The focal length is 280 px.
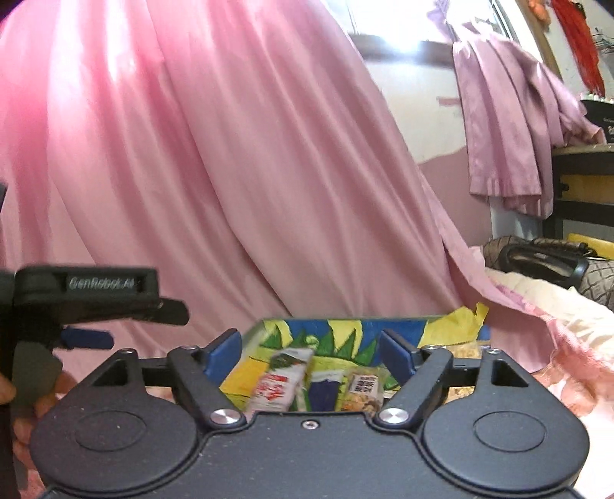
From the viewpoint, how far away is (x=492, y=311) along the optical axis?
317 mm

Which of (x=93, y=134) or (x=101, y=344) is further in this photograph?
(x=93, y=134)

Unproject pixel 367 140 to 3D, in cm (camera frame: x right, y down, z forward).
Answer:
(8.0, -17.4, 37.0)

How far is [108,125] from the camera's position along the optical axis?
14.53 inches

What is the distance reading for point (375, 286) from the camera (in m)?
0.426

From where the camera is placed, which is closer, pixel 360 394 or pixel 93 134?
pixel 360 394

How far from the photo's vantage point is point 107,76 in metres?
0.350

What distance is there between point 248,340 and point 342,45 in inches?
18.94

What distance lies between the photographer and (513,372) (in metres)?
0.068

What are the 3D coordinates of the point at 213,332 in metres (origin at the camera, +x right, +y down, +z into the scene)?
(-0.171, 0.119, 0.479)

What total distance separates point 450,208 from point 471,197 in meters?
0.067

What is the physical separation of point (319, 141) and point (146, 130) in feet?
1.012

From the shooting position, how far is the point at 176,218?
17.45 inches

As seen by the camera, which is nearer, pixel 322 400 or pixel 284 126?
pixel 322 400

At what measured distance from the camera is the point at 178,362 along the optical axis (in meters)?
0.078

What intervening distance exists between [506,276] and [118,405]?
0.487 metres

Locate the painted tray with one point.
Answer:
(401, 327)

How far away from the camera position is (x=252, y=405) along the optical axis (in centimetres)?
27.4
